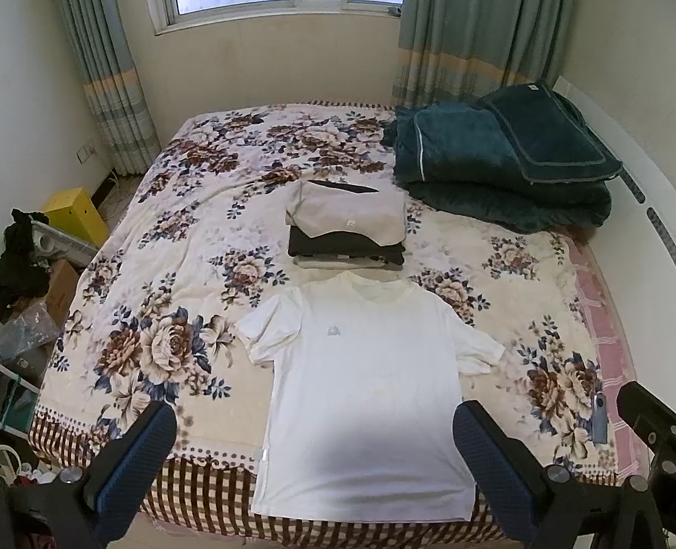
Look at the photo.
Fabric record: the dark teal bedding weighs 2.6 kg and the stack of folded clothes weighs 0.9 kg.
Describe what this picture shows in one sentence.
Two dark gripper arms reach in over a bed with a floral cover, where a white T-shirt is spread out in front of a stack of folded clothes and a pile of dark teal bedding.
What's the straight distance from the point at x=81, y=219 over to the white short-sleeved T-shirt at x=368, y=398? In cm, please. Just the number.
156.9
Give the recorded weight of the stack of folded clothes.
0.9 kg
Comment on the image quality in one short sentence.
The scene is reasonably lit and mostly clear, though fine details look a little soft.
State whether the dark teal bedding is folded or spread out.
It is folded into a pile.
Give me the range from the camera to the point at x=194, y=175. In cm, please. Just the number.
109.3
